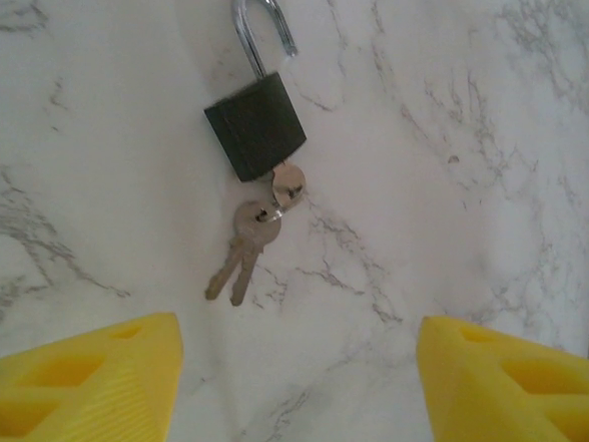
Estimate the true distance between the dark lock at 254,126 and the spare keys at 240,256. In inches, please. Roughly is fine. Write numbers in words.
two inches
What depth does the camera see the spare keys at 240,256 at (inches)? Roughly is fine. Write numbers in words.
six inches
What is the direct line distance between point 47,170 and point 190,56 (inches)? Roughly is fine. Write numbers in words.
two inches
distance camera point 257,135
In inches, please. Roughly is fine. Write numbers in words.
five inches
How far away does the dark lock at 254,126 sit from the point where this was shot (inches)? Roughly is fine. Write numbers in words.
five inches
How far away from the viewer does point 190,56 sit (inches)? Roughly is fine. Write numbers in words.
five inches
